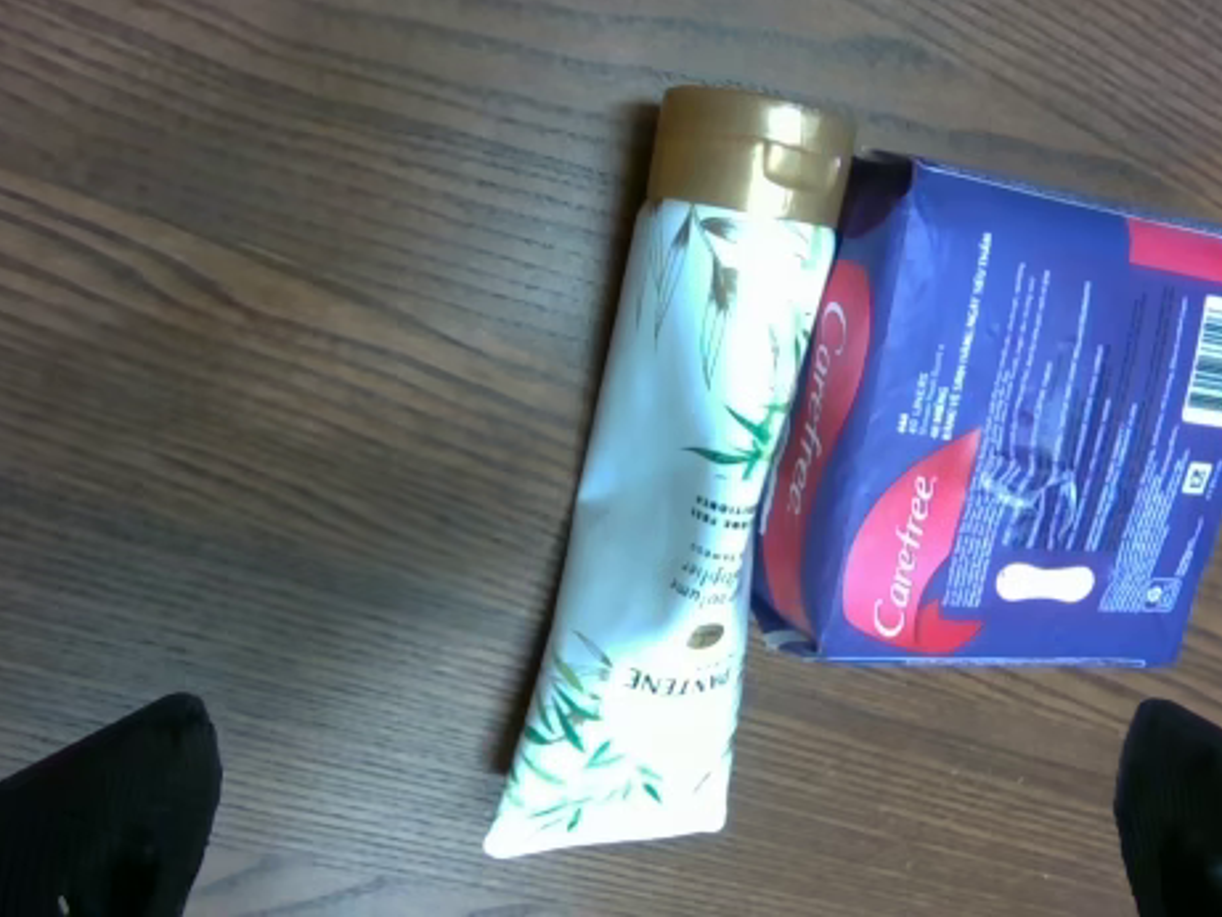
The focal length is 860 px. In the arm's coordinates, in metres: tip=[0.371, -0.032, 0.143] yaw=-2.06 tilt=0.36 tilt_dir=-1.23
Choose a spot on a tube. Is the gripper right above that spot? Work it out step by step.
Tube: at (626, 748)
Where the gripper would land: (517, 463)
Gap right in the image ~ 0.025 m
Gap up in the image ~ -0.072 m
Image right, in the arm's axes = (cos(yaw), sin(yaw)) = (cos(-2.06), sin(-2.06)) = (-0.470, -0.883)
Image up, in the arm's axes = (-sin(yaw), cos(yaw)) = (0.883, -0.470)
Move = gap right * image right + gap up * image up = 0.025 * (-0.470, -0.883) + (-0.072) * (0.883, -0.470) = (-0.075, 0.012) m
Target = tip + move = (0.371, -0.032) + (-0.075, 0.012) = (0.296, -0.020) m
Distance to move = sqrt((-0.075)**2 + 0.012**2) = 0.076 m
Lined up (within 0.02 m)? 0.076 >= 0.02, so no
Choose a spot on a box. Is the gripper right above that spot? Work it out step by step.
Box: at (990, 518)
Where the gripper would land: (517, 463)
Gap right in the image ~ 0.110 m
Gap up in the image ~ -0.006 m
Image right, in the arm's axes = (cos(yaw), sin(yaw)) = (cos(-2.06), sin(-2.06)) = (-0.470, -0.883)
Image up, in the arm's axes = (-sin(yaw), cos(yaw)) = (0.883, -0.470)
Move = gap right * image right + gap up * image up = 0.110 * (-0.470, -0.883) + (-0.006) * (0.883, -0.470) = (-0.057, -0.094) m
Target = tip + move = (0.371, -0.032) + (-0.057, -0.094) = (0.314, -0.126) m
Distance to move = sqrt((-0.057)**2 + (-0.094)**2) = 0.110 m
Lined up (within 0.02 m)? 0.110 >= 0.02, so no
